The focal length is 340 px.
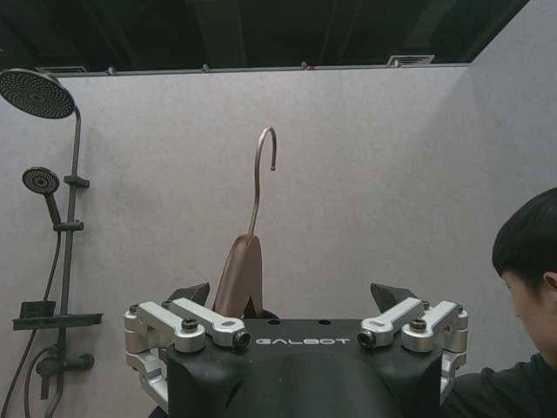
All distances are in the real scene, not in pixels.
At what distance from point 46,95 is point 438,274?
1.655m

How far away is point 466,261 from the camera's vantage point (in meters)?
1.466

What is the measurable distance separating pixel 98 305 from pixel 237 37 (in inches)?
121.45

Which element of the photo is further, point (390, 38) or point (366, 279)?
point (390, 38)

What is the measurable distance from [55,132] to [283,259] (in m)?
1.167

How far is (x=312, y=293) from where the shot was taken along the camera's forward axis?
1.412 m

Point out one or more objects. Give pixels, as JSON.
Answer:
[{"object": "metal hook", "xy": [257, 169]}, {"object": "wooden hanger", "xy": [239, 279]}]

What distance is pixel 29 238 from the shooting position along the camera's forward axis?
141.7 centimetres

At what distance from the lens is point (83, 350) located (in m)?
1.333

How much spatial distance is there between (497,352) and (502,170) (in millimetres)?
766

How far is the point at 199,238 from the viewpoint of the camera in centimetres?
144.3

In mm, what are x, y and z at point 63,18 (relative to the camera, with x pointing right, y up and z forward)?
(-2215, 2027, 3551)

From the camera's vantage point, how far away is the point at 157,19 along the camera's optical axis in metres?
3.765

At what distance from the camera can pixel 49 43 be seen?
11.651 ft

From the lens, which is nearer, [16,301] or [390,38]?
[16,301]

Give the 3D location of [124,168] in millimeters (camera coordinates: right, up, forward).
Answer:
(-663, 189, 1496)

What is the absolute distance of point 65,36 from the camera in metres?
3.517

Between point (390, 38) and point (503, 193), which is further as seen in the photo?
point (390, 38)
